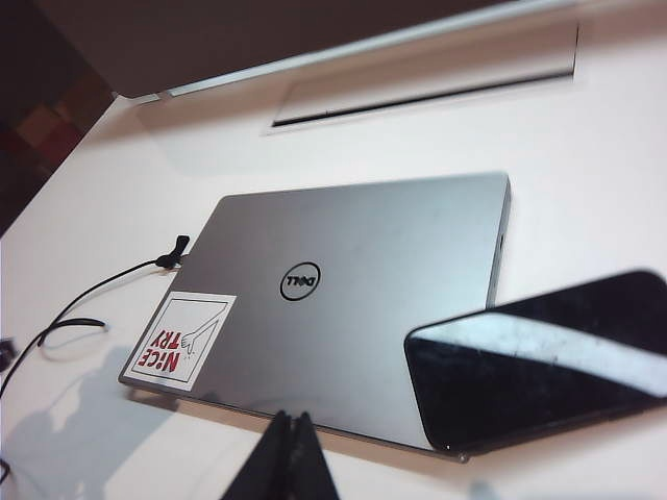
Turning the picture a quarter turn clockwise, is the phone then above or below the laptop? below
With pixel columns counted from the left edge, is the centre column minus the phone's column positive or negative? negative
